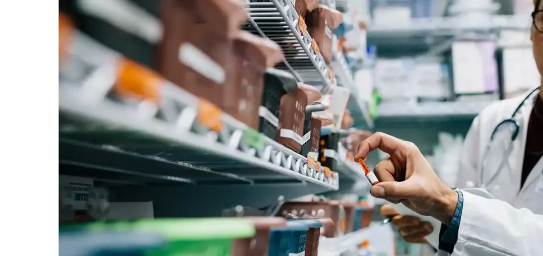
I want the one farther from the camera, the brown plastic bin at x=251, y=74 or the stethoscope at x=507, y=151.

The stethoscope.

